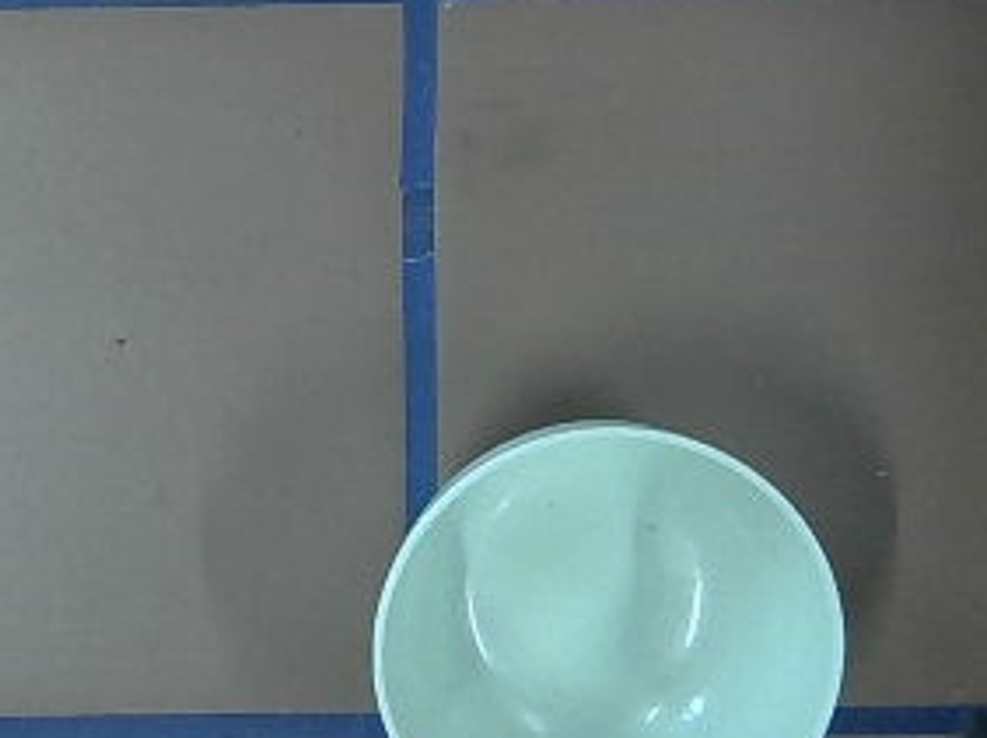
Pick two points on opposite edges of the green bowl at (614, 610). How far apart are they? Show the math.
True size ≈ 13.3 cm
Opposite edges: (376, 648), (841, 648)
Apparent size = 841 − 376 = 465 px
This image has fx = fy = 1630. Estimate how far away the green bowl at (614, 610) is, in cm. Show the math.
Distance = focal length × true size / apparent size = 1630 × 13.3 / 465 = 46.6 cm
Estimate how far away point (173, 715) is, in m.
0.527
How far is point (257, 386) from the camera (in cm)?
51.1
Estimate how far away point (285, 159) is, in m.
0.500
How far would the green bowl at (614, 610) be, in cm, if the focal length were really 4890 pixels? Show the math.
Distance = focal length × true size / apparent size = 4890 × 13.3 / 465 = 139.9 cm
